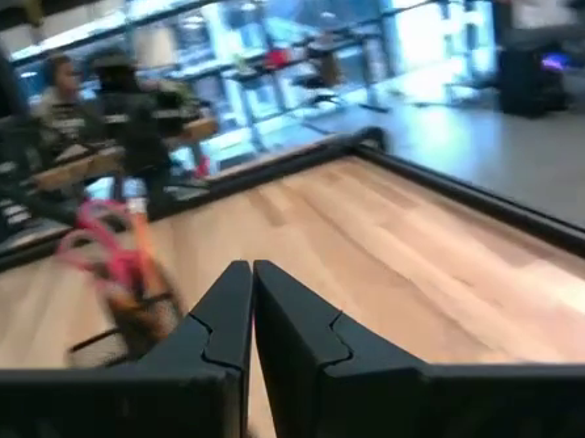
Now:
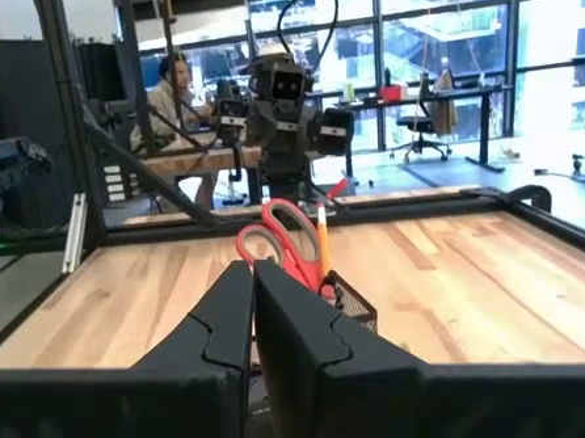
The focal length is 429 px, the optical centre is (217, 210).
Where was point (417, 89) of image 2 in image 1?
[302, 49]
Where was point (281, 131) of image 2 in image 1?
[117, 124]
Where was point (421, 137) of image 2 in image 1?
[316, 92]
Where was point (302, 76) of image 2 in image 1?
[127, 67]
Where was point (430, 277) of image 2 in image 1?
[282, 233]
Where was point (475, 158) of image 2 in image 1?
[365, 102]
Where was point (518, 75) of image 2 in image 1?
[386, 20]
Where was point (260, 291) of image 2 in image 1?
on the gripper
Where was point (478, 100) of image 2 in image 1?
[357, 49]
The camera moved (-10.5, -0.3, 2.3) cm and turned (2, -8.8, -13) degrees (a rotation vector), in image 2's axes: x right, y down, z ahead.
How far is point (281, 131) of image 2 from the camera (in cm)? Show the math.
Match in image 1: (117, 124)
Lens distortion: small
Corrected for the turn = (117, 124) rotated by (-2, 8.8, 13) degrees = (204, 129)
Parallax in x = 204 - 281 = -77 px
Pixels from centre = 204 - 217 = -13 px
Depth = (focal length * move right - pixels from centre * move ahead) / parallax = (429 * (-10.5) - (-13) * 2.3) / (-77) = (-4504.5 - (-29.9)) / (-77) = -4474.6 / (-77) = 58.1 cm
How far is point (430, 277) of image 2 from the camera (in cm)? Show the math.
Match in image 1: (282, 233)
Lens distortion: small
Corrected for the turn = (282, 233) rotated by (-2, 8.8, 13) degrees = (342, 271)
Parallax in x = 342 - 430 = -88 px
Pixels from centre = 342 - 217 = 125 px
Depth = (focal length * move right - pixels from centre * move ahead) / parallax = (429 * (-10.5) - 125 * 2.3) / (-88) = (-4504.5 - 287.5) / (-88) = -4792 / (-88) = 54.5 cm
